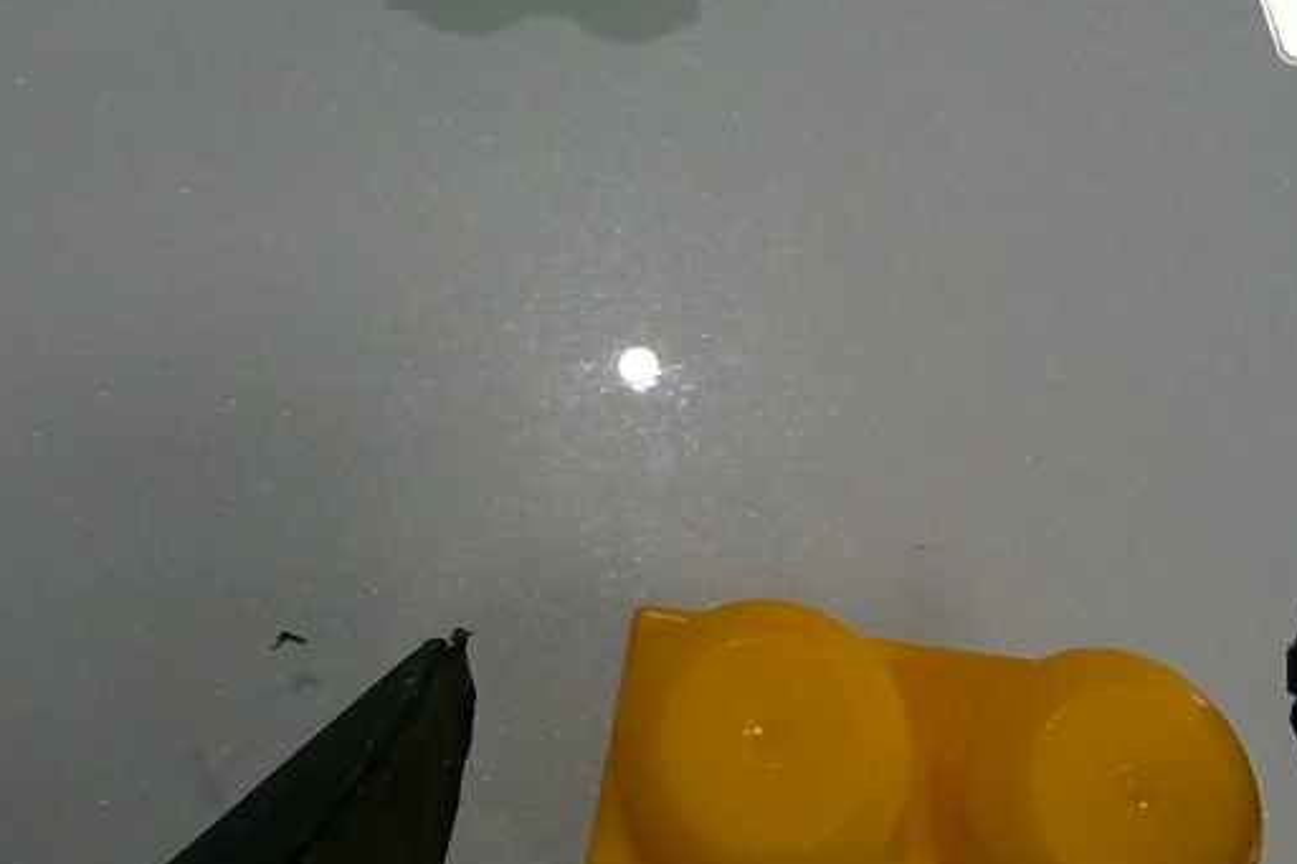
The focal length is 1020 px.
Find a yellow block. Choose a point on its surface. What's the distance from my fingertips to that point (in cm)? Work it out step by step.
Where the fingertips would meet: pixel (850, 623), depth ≈ 10.2 cm
Yellow block: pixel (930, 786), depth ≈ 9.2 cm
Forward = object depth - fingertip depth = 9.2 - 10.2 = -1.0 cm
Right of the fingertips ≈ 0.7 cm
Down from the fingertips ≈ 1.3 cm
Total distance = √(forward² + right² + down²) = √((-1.0)² + 0.7² + 1.3²) = 1.8 cm
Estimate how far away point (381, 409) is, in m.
0.166
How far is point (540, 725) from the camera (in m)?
0.144
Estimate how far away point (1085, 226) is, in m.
0.190
